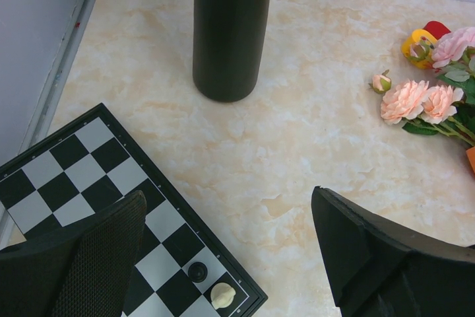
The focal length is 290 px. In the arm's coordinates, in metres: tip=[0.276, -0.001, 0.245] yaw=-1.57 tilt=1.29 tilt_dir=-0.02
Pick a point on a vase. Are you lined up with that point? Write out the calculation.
Vase: at (230, 20)
Spot straight below the gripper: (217, 244)
Error right in the picture ≈ 0.003 m
Error up in the picture ≈ 0.214 m
Picture right, in the arm's axes = (cos(yaw), sin(yaw)) = (cos(-1.57), sin(-1.57)) = (0.001, -1.000)
Picture up, in the arm's axes = (-sin(yaw), cos(yaw)) = (1.000, 0.001)
Move = error right · picture right + error up · picture up = 0.003 · (0.001, -1.000) + 0.214 · (1.000, 0.001) = (0.214, -0.003) m
New position = tip + move = (0.276, -0.001) + (0.214, -0.003) = (0.490, -0.004) m
Length of the move = √(0.214² + (-0.003)²) = 0.214 m
Lined up (within 0.02 m)? 0.214 ≥ 0.02, so no
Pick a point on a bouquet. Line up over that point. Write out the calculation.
Bouquet: at (455, 108)
Spot straight below the gripper: (217, 244)
Error right in the picture ≈ 0.348 m
Error up in the picture ≈ 0.196 m
Picture right, in the arm's axes = (cos(yaw), sin(yaw)) = (cos(-1.57), sin(-1.57)) = (0.001, -1.000)
Picture up, in the arm's axes = (-sin(yaw), cos(yaw)) = (1.000, 0.001)
Move = error right · picture right + error up · picture up = 0.348 · (0.001, -1.000) + 0.196 · (1.000, 0.001) = (0.196, -0.348) m
New position = tip + move = (0.276, -0.001) + (0.196, -0.348) = (0.472, -0.349) m
Length of the move = √(0.196² + (-0.348)²) = 0.399 m
Lined up before the move (within 0.02 m)? 0.399 ≥ 0.02, so no
